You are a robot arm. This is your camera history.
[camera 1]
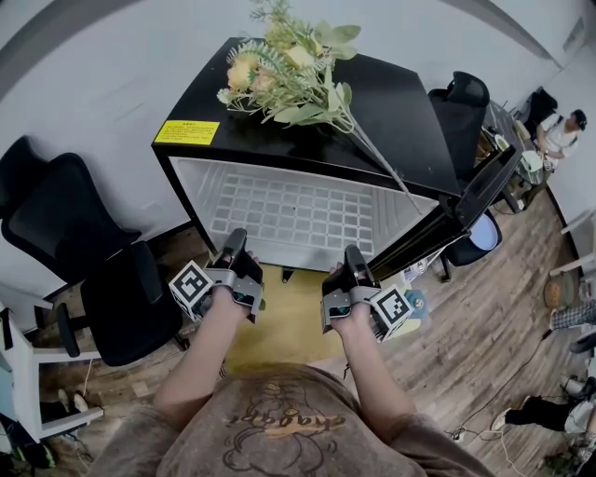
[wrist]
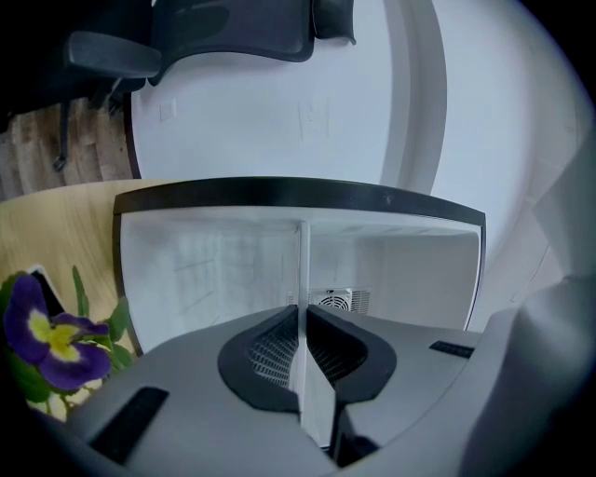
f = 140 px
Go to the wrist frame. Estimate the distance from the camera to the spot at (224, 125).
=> Approx. 403 mm.
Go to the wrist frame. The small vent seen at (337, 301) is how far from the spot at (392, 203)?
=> Approx. 268 mm.
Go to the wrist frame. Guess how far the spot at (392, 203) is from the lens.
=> Approx. 90 mm.
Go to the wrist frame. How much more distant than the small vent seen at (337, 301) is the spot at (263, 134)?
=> Approx. 139 mm.
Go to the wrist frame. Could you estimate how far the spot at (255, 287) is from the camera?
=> Approx. 262 mm.
